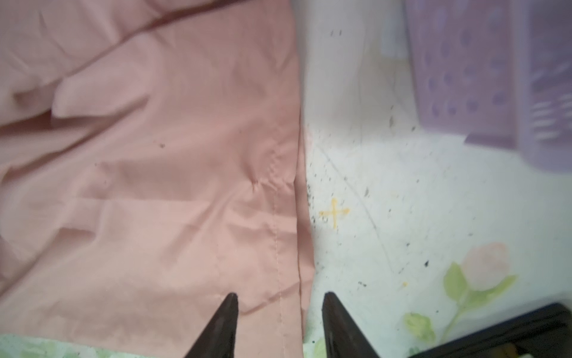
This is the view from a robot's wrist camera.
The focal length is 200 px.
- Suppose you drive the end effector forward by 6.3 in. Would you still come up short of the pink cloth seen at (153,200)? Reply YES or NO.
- NO
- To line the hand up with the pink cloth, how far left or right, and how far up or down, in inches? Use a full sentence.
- Pointing the fingers straight at the pink cloth calls for a shift of 4.1 in to the left and 0.2 in up.
